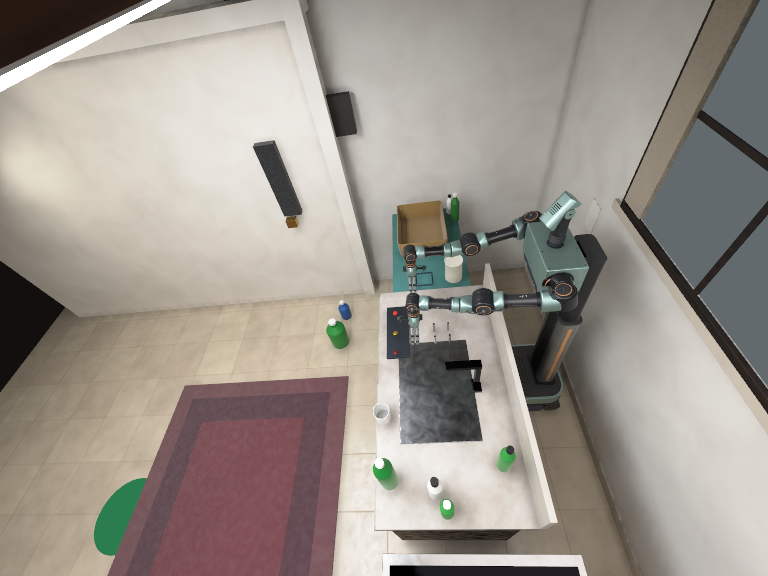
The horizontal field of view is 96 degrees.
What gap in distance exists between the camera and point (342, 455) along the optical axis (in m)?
2.474

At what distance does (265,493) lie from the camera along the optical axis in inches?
92.87

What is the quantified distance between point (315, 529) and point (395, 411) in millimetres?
1140

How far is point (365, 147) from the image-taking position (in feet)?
8.016

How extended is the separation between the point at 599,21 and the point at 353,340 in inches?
104.14

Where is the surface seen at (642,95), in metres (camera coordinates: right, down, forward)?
(1.105, -0.823, 1.473)

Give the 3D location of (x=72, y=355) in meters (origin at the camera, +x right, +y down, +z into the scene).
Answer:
(-3.136, 0.680, 3.470)

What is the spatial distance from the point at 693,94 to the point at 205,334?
147.34 inches

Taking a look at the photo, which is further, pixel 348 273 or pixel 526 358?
pixel 348 273

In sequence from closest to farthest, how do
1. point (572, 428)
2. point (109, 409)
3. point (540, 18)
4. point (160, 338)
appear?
point (540, 18), point (572, 428), point (109, 409), point (160, 338)

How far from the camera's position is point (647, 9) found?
1.398 meters

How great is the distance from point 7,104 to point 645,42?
11.308 feet

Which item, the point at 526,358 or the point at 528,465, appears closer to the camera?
the point at 528,465

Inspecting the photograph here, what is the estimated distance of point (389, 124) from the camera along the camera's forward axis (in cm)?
231.9

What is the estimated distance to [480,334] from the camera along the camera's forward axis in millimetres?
1933

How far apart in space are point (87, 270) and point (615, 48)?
169.42 inches

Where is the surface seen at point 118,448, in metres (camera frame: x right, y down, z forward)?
(-2.124, 1.284, 2.758)

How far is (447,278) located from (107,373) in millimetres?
3314

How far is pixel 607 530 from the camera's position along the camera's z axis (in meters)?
1.994

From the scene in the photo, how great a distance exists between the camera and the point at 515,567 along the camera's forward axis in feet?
3.995

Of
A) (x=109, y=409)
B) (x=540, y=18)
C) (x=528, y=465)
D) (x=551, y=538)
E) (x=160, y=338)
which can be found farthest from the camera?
(x=160, y=338)

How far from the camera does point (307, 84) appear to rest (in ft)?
6.471

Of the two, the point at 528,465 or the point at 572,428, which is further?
the point at 572,428
